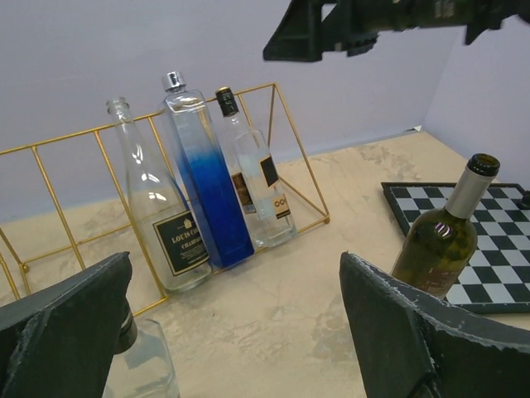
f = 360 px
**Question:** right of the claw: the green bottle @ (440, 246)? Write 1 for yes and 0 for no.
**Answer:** 1

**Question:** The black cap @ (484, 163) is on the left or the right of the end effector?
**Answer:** right

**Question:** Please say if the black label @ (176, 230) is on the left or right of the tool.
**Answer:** left

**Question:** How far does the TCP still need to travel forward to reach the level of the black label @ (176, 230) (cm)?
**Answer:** 23 cm

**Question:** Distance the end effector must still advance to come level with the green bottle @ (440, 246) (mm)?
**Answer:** 151 mm

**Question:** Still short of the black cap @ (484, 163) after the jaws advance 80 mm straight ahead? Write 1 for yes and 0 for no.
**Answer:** 1

